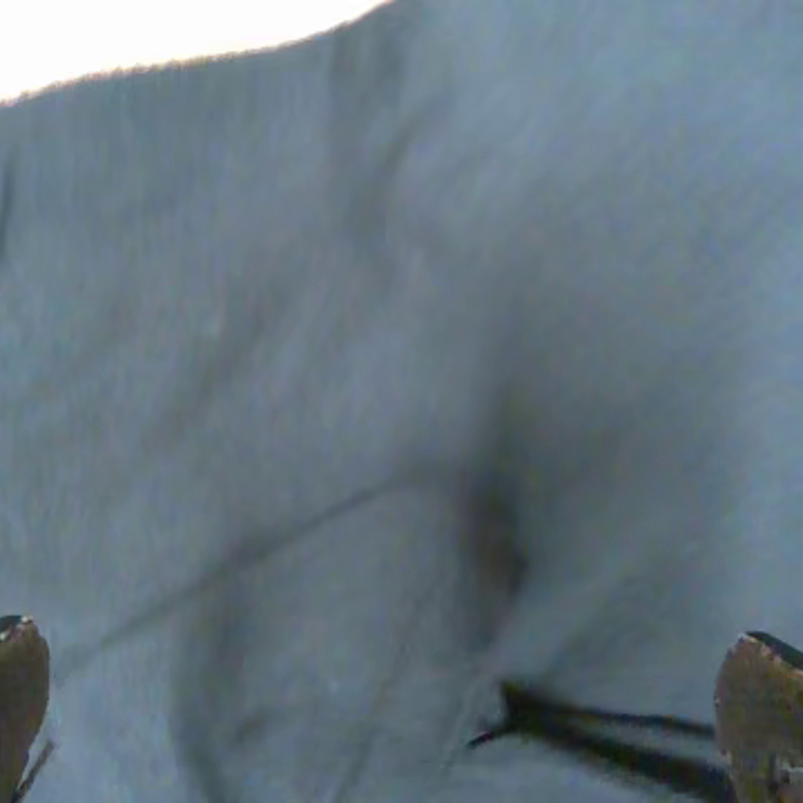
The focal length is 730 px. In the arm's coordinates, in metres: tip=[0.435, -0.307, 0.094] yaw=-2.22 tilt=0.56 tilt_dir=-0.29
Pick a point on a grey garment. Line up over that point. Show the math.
Grey garment: at (402, 360)
Going straight down, the gripper lands at: (465, 555)
Offset right in the picture ≈ -0.017 m
Offset up in the picture ≈ 0.052 m
Picture right, in the arm's axes = (cos(yaw), sin(yaw)) = (cos(-2.22), sin(-2.22)) = (-0.605, -0.797)
Picture up, in the arm's axes = (-sin(yaw), cos(yaw)) = (0.797, -0.605)
Move = offset right * picture right + offset up * picture up = -0.017 * (-0.605, -0.797) + 0.052 * (0.797, -0.605) = (0.052, -0.018) m
New position = tip + move = (0.435, -0.307) + (0.052, -0.018) = (0.487, -0.325) m
Length of the move = sqrt(0.052^2 + (-0.018)^2) = 0.055 m
Lined up already (within 0.02 m)? 0.055 >= 0.02, so no
